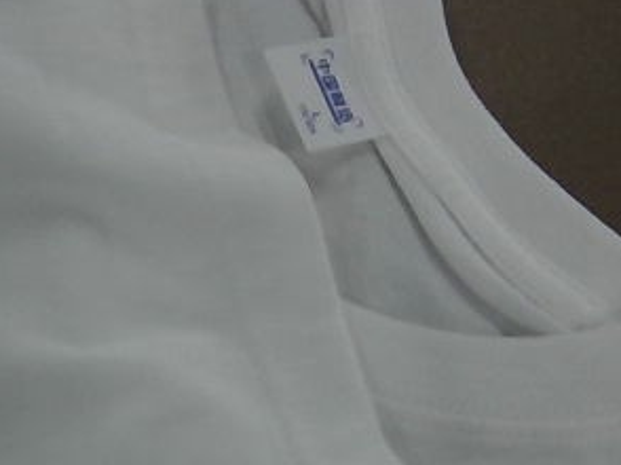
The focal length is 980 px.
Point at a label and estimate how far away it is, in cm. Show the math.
Pixel: (326, 98)
Endpoints: (302, 43), (343, 147)
Size in pixels = sqrt((343 - 302)**2 + (147 - 43)**2) = 112 px
Real size ~ 3.1 cm
Distance from the camera = focal length * real size / size in pixels = 980 * 3.1 / 112 = 27.1 cm
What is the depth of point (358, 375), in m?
0.23
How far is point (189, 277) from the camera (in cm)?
24.5
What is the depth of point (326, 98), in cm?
25.4
